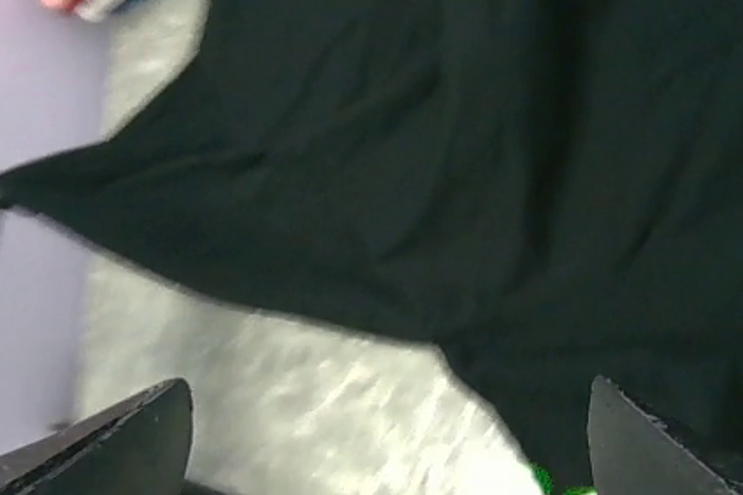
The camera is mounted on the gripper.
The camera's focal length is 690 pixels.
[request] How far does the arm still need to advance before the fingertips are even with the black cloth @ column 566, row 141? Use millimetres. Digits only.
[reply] 228
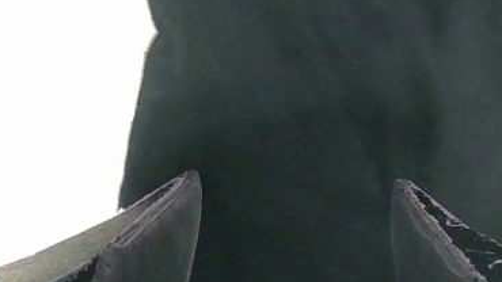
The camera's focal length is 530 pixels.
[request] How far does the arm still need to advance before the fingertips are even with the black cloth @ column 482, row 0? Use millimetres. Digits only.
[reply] 69
